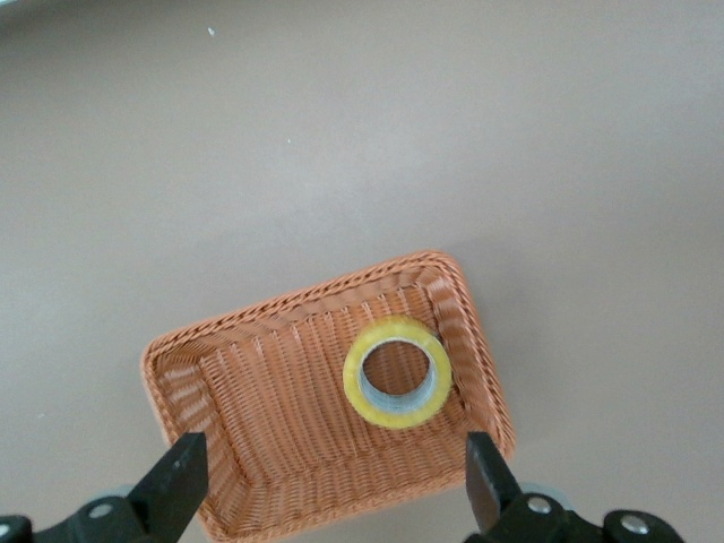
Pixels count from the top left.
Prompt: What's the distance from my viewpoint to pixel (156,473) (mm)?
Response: Roughly 121 mm

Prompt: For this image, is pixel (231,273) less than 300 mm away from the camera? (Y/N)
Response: N

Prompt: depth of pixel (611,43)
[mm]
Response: Roughly 474 mm

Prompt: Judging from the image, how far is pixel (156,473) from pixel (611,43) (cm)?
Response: Roughly 57.1 cm

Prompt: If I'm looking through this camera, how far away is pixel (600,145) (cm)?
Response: Roughly 48.1 cm

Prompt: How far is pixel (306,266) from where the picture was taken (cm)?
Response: Roughly 49.6 cm

